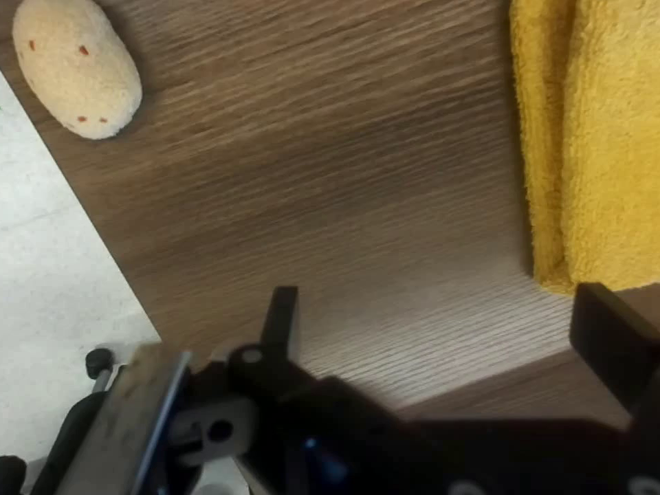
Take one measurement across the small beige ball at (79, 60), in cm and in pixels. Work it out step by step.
Actual size ≈ 3.9 cm
Edge pixels: (32, 90), (118, 36)
Apparent size = √((118 − 32)² + (90 − 36)²) = 102 px
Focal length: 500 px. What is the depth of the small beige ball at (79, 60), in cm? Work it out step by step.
Distance = focal length × actual size ÷ apparent size = 500 × 3.9 ÷ 102 = 19.1 cm
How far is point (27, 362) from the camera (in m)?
1.016
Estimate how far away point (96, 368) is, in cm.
102.6
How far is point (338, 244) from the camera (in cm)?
26.6
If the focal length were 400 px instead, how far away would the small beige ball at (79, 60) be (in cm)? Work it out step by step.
Distance = focal length × actual size ÷ apparent size = 400 × 3.9 ÷ 102 = 15.3 cm
